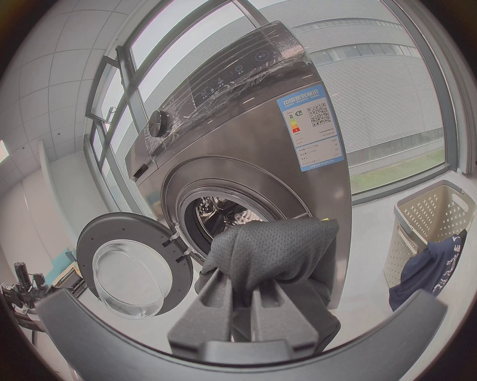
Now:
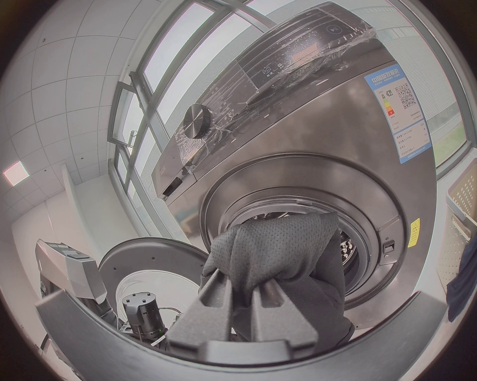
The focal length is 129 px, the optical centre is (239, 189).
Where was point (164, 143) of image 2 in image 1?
[141, 123]
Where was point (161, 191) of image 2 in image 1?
[132, 173]
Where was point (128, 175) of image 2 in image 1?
[103, 152]
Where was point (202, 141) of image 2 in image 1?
[161, 139]
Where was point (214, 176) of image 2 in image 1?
[169, 166]
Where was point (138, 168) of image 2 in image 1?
[113, 145]
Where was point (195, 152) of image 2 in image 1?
[157, 146]
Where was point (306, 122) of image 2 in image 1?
[227, 135]
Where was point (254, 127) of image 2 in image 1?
[194, 134]
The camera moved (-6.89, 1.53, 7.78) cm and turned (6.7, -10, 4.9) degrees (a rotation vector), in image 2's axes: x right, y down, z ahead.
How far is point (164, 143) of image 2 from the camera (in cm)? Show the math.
Same point in image 1: (141, 123)
Lens distortion: too large to triangulate
Depth by eye ≈ 130.4 cm
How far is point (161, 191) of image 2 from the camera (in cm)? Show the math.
Same point in image 1: (132, 173)
Lens distortion: too large to triangulate
Depth by eye ≈ 33.7 cm
